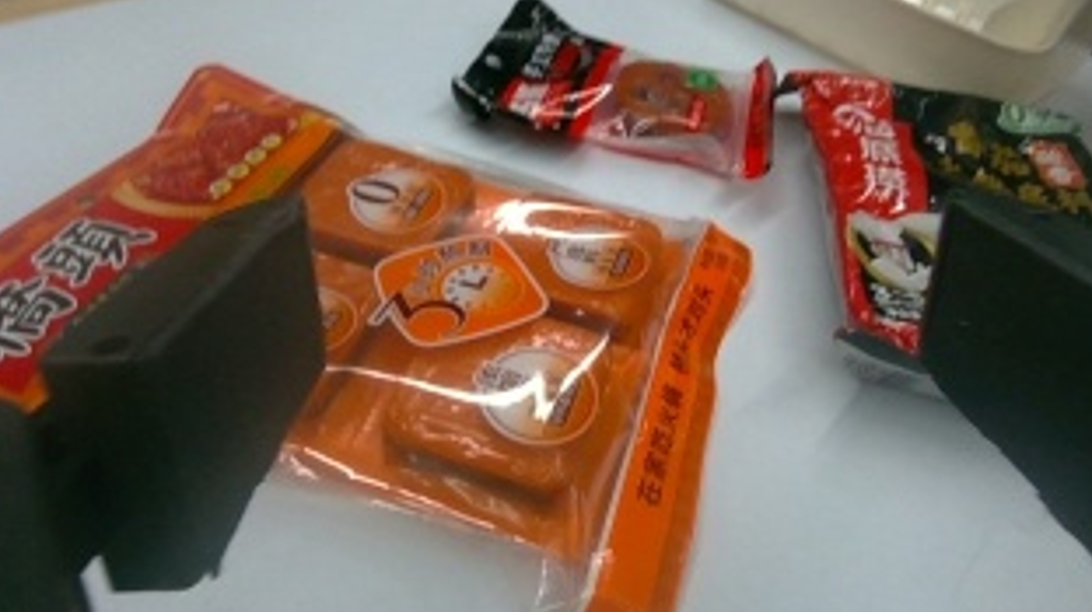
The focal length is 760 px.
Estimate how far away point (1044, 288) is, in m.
0.08
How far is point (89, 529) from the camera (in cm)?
6.4
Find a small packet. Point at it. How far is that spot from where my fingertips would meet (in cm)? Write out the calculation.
Where the fingertips would meet: at (611, 233), depth ≈ 10.8 cm
Small packet: at (558, 82), depth ≈ 38.6 cm
Ahead = object depth - fingertip depth = 38.6 - 10.8 = 27.8 cm
Right of the fingertips ≈ -1.5 cm
Down from the fingertips ≈ -8.9 cm
Distance = √(ahead² + right² + down²) = √(27.8² + (-1.5)² + (-8.9)²) = 29.2 cm
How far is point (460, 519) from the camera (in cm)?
21.1
